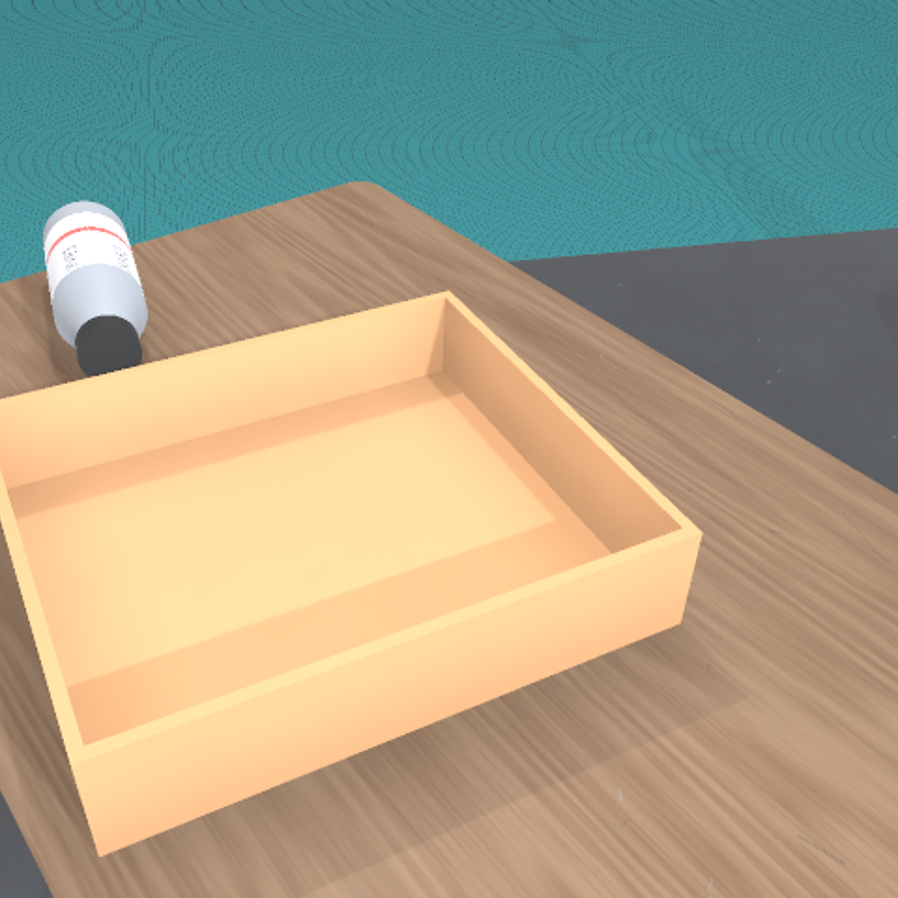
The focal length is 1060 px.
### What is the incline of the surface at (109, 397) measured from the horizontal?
approximately 90°

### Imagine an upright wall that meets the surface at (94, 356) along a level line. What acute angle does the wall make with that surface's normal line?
approximately 90°

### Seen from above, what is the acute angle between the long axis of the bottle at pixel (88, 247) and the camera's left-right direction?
approximately 70°

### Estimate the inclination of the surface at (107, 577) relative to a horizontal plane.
approximately 0°

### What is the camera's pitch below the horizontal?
approximately 38°

